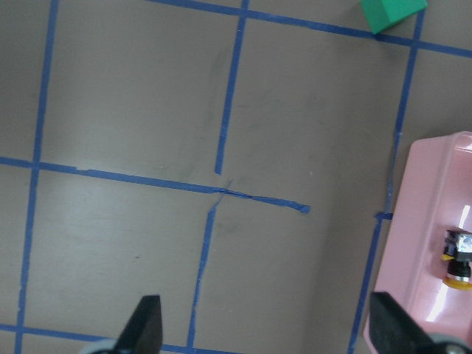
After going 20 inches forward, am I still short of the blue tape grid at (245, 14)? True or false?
False.
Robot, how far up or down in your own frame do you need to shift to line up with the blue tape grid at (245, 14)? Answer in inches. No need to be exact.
up: 9
